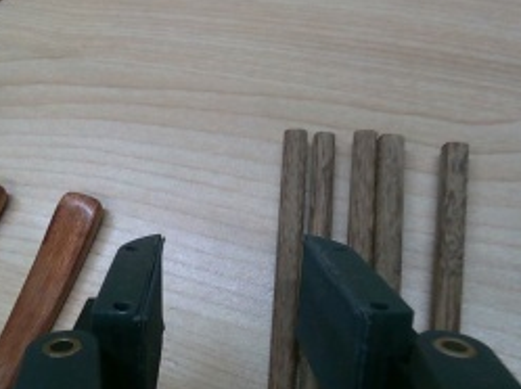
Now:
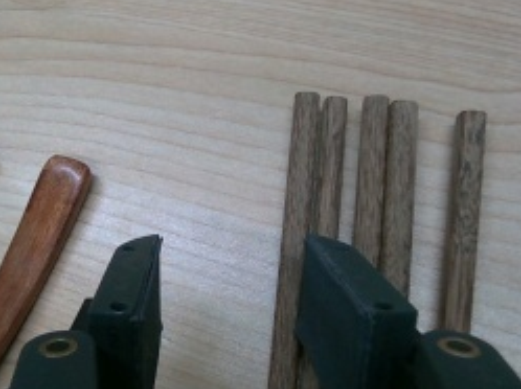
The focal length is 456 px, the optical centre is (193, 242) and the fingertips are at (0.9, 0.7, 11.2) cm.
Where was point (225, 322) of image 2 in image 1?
[228, 346]
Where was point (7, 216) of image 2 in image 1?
[25, 249]
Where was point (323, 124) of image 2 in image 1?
[312, 158]
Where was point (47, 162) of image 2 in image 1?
[61, 198]
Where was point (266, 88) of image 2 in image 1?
[264, 126]
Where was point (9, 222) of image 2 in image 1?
[27, 254]
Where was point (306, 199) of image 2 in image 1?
[297, 229]
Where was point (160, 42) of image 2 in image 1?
[165, 85]
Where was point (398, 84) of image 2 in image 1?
[387, 119]
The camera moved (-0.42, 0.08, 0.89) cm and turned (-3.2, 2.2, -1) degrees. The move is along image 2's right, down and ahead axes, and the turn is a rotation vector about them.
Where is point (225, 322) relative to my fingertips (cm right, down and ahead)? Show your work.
Same point in image 1: (228, 346)
Lens distortion: small
Corrected for the turn = (228, 346) rotated by (3.2, -2.2, 1) degrees = (209, 320)
Parallax in x = 209 - 225 = -16 px
Pixels from centre = 209 - 193 = 16 px
Depth = (focal length × move right - pixels from centre × move ahead) / parallax = (456 × (-0.42) - 16 × 0.89) / (-16) = (-191.52 - 14.24) / (-16) = -205.76 / (-16) = 12.9 cm
Right of the camera = (x - centre x) × depth / focal length = (225 - 193) × 12.9 / 456 = 0.9 cm
Down from the camera = (y - centre y) × depth / focal length = (322 - 242) × 12.9 / 456 = 2.3 cm
From the fingertips = (right, down, depth) - fingertips = (0.9, 2.3, 12.9) - (0.9, 0.7, 11.2) = (0.0, 1.6, 1.7) cm
Between the fingers? no
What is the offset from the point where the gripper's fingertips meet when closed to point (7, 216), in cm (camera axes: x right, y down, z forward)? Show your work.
Same point in image 1: (25, 249)
Lens distortion: small
Corrected for the turn = (25, 249) rotated by (3.2, -2.2, 1) degrees = (5, 220)
Parallax in y = 220 - 216 = 4 px, too small to triangulate
Depth by eye ≈ 14.6 cm
Right of the camera = (x - centre x) × depth / focal length = (7 - 193) × 14.6 / 456 = -6.0 cm
Down from the camera = (y - centre y) × depth / focal length = (216 - 242) × 14.6 / 456 = -0.8 cm
From the fingertips = (right, down, depth) - fingertips = (-6.0, -0.8, 14.6) - (0.9, 0.7, 11.2) = (-6.9, -1.5, 3.4) cm
Between the fingers? no
